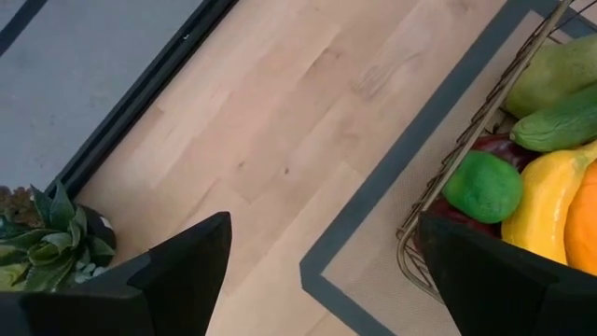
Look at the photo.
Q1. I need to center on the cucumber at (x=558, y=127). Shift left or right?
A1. right

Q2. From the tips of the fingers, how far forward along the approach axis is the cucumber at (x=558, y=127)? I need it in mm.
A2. 121

